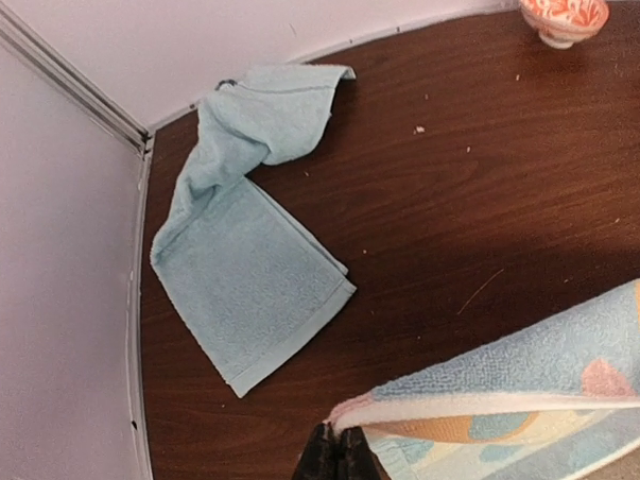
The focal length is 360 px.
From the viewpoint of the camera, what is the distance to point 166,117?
0.53 meters

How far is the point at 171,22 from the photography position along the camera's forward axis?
388mm

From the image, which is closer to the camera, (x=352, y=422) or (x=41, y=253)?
(x=352, y=422)

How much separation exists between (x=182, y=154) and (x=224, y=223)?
0.518ft

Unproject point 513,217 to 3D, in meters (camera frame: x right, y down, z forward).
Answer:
(0.170, -0.021, 0.283)

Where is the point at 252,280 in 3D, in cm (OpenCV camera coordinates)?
(-6.6, 3.9, 34.1)

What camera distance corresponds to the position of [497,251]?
27.8cm

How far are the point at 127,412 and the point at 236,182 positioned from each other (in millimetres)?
307

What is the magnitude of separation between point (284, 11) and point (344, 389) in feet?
1.47

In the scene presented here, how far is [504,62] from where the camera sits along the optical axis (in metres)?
0.35

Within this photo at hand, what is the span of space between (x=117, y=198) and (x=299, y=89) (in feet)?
1.04

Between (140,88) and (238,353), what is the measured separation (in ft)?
1.39

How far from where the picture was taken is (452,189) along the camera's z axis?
312 mm

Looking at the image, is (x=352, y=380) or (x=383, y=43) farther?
(x=383, y=43)

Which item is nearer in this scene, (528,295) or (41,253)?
(528,295)

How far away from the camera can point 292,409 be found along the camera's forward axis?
28.7 centimetres

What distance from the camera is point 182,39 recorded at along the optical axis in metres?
0.41

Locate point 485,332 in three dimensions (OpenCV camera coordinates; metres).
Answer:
(0.132, 0.074, 0.258)

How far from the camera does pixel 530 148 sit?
0.983 ft

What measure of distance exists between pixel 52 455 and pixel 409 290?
391mm

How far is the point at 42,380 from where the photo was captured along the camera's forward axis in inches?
10.86

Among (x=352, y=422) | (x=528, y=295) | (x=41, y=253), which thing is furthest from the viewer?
(x=41, y=253)

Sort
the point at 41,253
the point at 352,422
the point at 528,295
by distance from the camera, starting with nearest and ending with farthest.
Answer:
the point at 352,422 < the point at 528,295 < the point at 41,253
